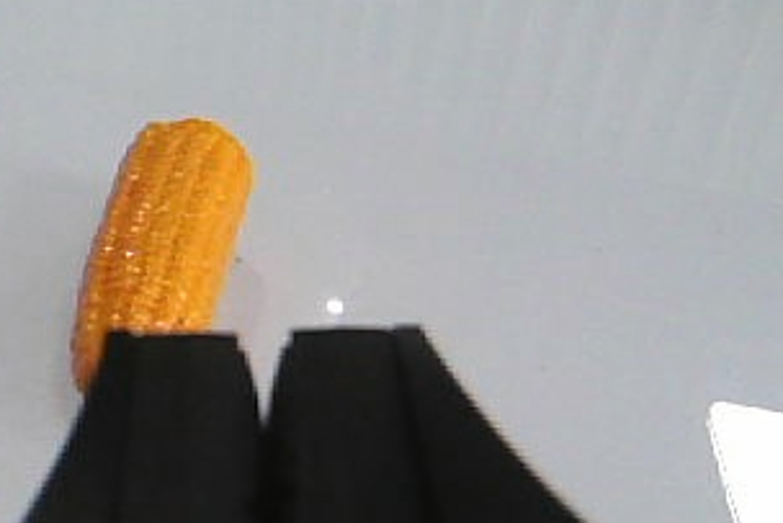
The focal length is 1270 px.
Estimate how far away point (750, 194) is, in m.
0.549
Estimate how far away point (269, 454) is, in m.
0.097
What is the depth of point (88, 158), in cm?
49.7
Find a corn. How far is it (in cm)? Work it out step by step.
Pixel: (163, 246)
Edge pixels: (93, 238), (228, 281)
Apparent span = sqrt((228 - 93)^2 + (281 - 238)^2) = 142 px
Actual span ≈ 4.4 cm
Depth = focal length * actual span / apparent span = 1270 * 4.4 / 142 = 39.4 cm
